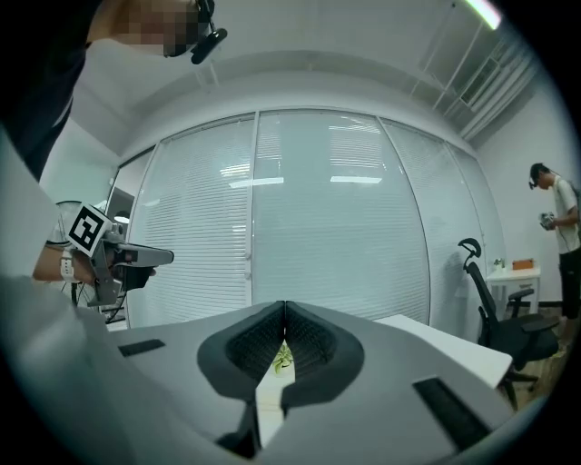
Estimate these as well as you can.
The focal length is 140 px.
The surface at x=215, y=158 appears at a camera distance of 83.9 centimetres.
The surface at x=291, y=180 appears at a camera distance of 78.4 centimetres.
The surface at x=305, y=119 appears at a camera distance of 91.2 centimetres.
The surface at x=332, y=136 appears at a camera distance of 86.2 centimetres.
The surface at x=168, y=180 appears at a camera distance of 82.2 centimetres.
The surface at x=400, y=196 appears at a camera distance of 75.1 centimetres.
